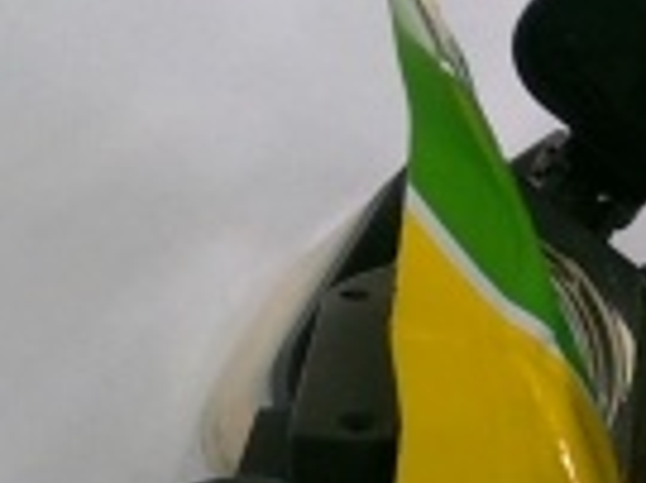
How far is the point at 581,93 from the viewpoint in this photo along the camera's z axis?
8.10 inches

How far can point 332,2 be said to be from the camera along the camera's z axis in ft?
1.020

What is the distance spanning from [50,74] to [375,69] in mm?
91

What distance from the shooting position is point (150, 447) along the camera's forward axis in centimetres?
25.9

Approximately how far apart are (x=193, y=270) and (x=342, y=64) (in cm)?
7.7

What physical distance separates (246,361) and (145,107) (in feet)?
0.236

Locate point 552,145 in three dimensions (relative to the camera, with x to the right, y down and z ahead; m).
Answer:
(0.050, -0.020, 0.223)

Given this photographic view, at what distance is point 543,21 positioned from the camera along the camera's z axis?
0.197 m

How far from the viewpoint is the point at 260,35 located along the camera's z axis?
0.985 feet

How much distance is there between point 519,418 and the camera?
0.091 m

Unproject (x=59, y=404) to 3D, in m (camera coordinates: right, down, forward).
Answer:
(-0.063, 0.040, 0.255)

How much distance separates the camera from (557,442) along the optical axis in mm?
90

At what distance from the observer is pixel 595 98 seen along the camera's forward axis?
205mm

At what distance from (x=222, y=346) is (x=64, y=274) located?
0.043 meters

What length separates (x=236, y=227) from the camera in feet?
0.927

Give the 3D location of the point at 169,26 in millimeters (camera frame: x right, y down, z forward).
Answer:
(-40, -57, 292)
